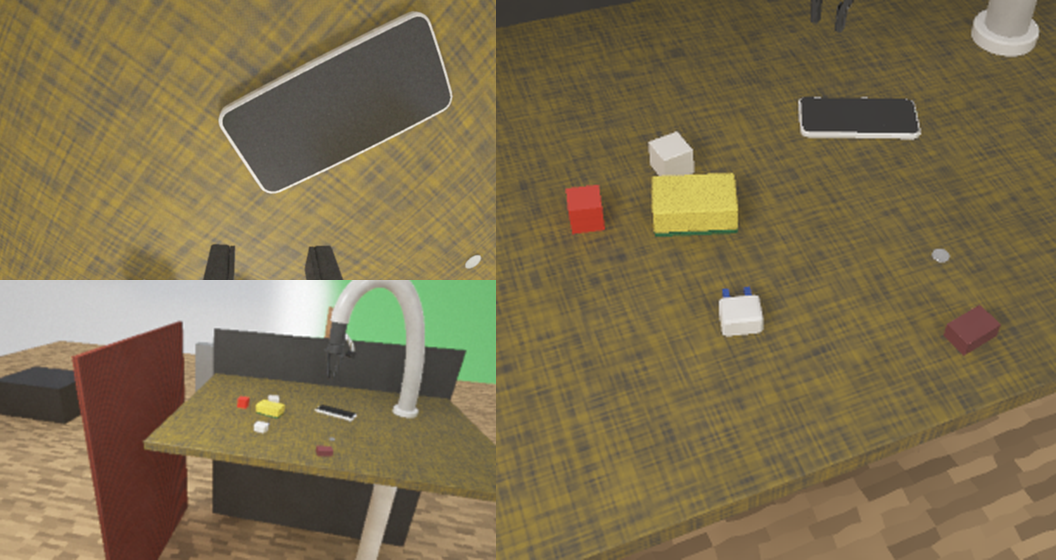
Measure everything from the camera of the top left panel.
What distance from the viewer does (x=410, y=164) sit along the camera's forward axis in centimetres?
23.3

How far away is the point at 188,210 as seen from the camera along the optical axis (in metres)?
0.252

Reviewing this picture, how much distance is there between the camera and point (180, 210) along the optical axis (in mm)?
251

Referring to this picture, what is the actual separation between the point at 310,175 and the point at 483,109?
14.2cm

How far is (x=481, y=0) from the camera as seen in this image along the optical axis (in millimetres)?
177

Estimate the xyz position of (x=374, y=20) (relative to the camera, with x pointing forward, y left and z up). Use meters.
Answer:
(0.188, -0.076, 0.072)

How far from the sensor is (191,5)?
0.608ft

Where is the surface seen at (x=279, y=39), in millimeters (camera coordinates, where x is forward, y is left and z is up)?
(195, -19, 59)

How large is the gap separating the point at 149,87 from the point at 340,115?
0.121 m

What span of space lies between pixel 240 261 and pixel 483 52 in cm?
25.0

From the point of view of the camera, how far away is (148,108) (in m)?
0.214

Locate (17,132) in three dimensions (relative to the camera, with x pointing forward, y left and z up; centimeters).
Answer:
(22.2, 17.8, 0.6)

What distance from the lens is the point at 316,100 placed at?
20.3 centimetres

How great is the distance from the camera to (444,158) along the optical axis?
0.230 metres

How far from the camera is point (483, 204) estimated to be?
25.2cm
